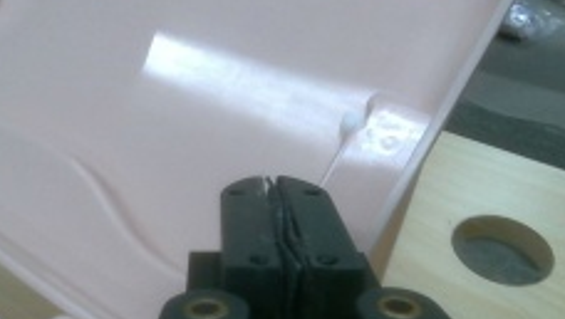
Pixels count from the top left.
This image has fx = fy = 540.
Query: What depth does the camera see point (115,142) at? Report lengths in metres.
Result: 0.190 m from the camera.
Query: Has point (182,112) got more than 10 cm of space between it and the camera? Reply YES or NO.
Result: YES
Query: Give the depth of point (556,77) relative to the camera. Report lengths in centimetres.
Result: The camera is 170.4 cm from point (556,77).
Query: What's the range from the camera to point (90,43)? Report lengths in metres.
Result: Its depth is about 0.213 m.
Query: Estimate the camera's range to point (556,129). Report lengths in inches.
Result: It's 59.2 in away.
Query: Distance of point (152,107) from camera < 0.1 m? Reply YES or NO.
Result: NO
